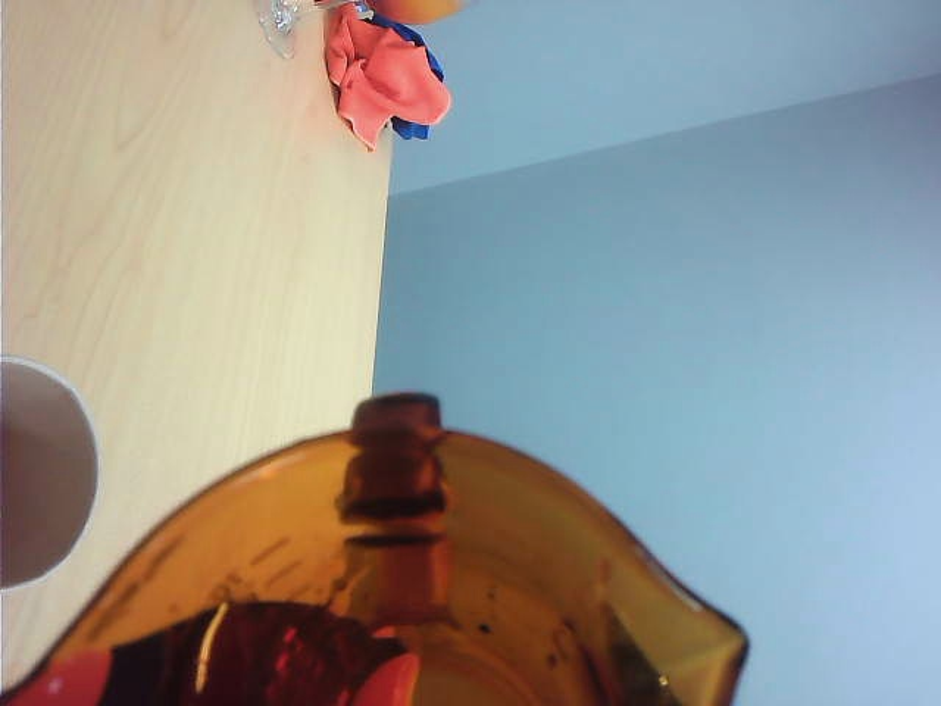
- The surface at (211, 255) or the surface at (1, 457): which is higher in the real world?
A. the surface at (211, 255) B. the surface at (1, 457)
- B.
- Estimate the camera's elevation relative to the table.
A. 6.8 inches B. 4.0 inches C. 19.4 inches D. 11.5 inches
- D.
